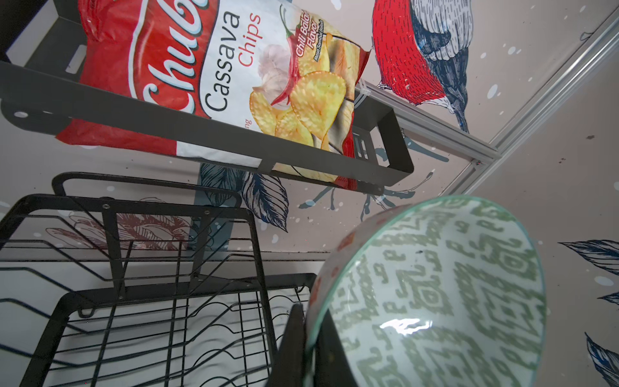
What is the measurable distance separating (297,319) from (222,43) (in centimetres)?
21.9

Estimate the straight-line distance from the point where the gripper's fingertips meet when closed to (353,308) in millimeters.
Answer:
41

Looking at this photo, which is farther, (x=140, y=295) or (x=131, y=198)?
(x=131, y=198)

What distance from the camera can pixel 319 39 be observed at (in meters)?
0.22

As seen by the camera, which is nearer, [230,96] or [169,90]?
[169,90]

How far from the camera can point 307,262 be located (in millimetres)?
593

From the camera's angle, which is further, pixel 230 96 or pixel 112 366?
pixel 112 366

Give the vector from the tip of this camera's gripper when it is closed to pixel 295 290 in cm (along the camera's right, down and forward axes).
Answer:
(-2.9, 16.4, 39.6)

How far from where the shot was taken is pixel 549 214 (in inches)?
18.26

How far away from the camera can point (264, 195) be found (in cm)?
48.3

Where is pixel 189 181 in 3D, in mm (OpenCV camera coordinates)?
(-223, -13, 409)

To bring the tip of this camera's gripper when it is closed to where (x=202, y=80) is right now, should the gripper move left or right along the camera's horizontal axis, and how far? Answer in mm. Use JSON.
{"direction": "left", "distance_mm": 92}

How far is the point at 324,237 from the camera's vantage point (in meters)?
0.64

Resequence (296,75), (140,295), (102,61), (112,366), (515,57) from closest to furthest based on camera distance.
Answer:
1. (102,61)
2. (296,75)
3. (112,366)
4. (140,295)
5. (515,57)

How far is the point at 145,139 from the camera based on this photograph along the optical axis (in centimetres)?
18.2

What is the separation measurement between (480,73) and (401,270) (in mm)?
487

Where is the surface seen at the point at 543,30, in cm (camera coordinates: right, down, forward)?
(43.5, -27.4, 40.2)

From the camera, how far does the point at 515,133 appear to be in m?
0.52

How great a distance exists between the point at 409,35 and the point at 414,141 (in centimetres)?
21.1

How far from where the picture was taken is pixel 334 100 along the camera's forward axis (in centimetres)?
25.2

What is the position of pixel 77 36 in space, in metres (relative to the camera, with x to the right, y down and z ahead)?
(-0.218, -0.134, 0.205)

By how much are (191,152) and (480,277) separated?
0.23 metres

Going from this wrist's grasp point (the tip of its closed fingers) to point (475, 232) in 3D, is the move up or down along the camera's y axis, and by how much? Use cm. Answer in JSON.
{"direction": "up", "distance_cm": 3.1}

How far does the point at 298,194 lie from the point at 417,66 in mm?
329

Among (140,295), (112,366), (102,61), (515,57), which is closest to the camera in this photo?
(102,61)

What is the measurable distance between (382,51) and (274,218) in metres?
0.39

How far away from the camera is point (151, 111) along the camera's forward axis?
0.531ft
